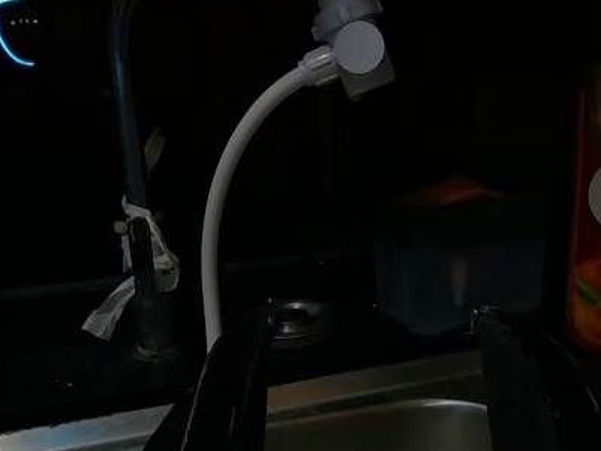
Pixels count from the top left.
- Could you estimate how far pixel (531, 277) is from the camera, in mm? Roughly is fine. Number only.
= 524
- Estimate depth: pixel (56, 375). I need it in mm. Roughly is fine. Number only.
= 477
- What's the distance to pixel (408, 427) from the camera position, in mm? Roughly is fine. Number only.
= 460
